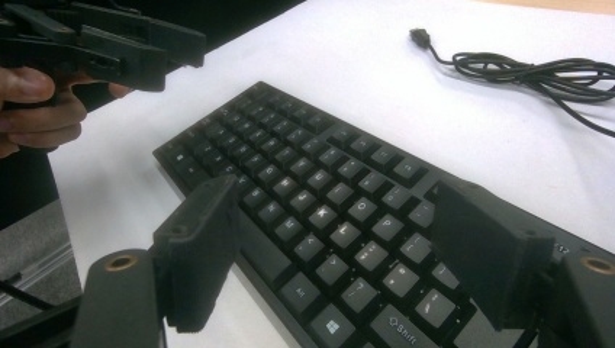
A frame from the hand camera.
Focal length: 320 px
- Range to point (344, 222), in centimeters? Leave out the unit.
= 18.5
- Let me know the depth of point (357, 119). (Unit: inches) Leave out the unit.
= 10.9
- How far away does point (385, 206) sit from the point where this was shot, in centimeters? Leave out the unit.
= 18.3
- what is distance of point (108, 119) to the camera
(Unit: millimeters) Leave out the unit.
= 377
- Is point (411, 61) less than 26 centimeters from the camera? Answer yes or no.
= No.
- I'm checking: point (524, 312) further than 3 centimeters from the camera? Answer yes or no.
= Yes.
